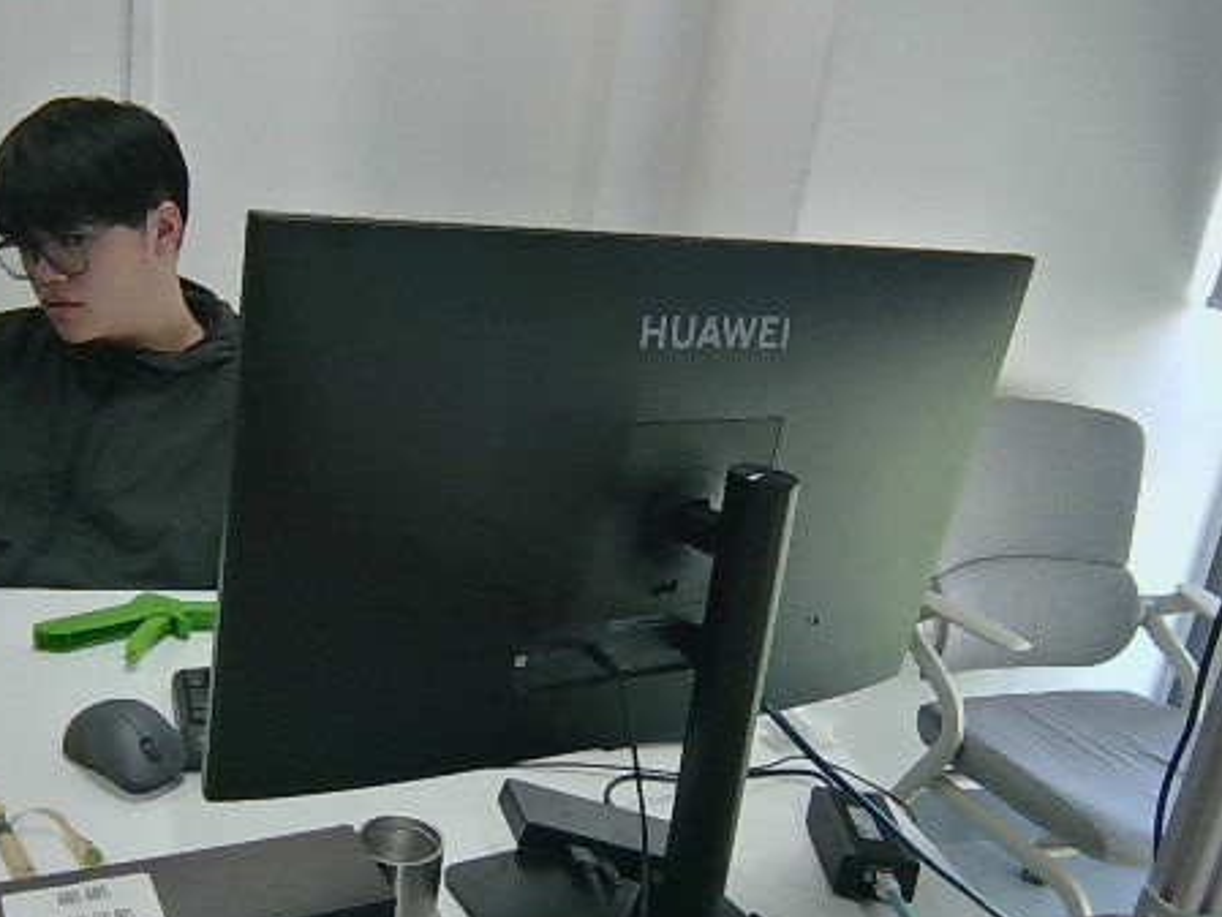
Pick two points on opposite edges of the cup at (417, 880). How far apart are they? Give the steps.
Real size ≈ 6.7 cm
Endpoints: (393, 817), (431, 916)
Apparent size = √((431 − 393)² + (916 − 817)²) = 106 px
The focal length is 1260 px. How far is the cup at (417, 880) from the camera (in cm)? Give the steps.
Depth = focal length × real size ÷ apparent size = 1260 × 6.7 ÷ 106 = 79.6 cm
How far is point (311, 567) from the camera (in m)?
0.636
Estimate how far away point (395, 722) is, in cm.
70.0
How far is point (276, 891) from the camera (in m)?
0.719
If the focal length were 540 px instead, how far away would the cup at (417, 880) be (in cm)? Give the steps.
Depth = focal length × real size ÷ apparent size = 540 × 6.7 ÷ 106 = 34.1 cm
